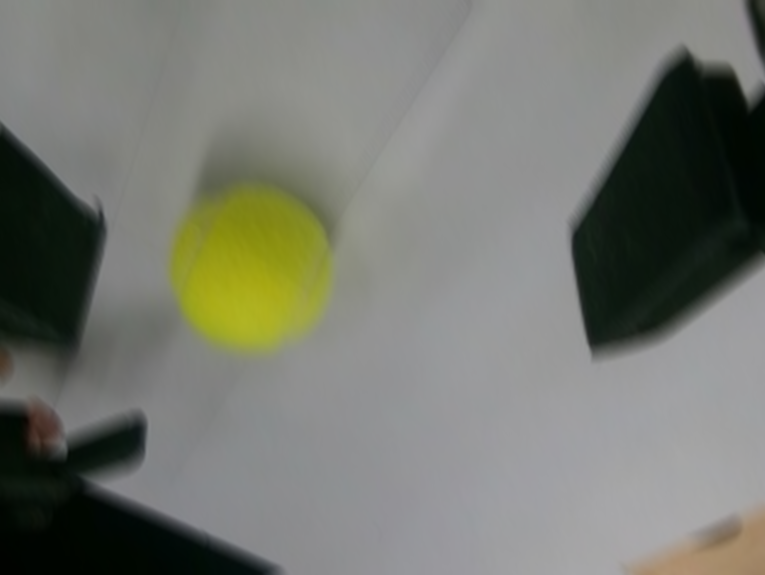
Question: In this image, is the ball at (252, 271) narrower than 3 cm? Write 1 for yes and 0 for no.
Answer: 0

